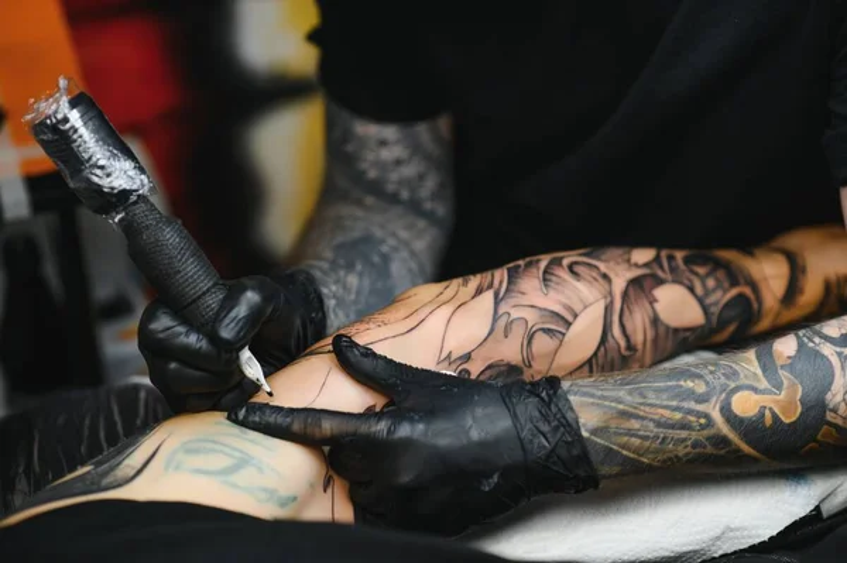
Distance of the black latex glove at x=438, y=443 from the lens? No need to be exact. I'd estimate 0.76 metres.
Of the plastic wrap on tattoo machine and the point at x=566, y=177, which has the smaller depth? The plastic wrap on tattoo machine is nearer the lens.
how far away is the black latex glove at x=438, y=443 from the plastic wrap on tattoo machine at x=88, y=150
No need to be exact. 0.25 metres
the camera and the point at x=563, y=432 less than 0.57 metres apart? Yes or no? no
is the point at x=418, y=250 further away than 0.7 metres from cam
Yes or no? yes
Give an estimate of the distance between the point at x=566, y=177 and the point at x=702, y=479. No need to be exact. Approximately 0.24 metres.
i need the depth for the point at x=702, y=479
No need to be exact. The point at x=702, y=479 sits about 0.82 metres away.
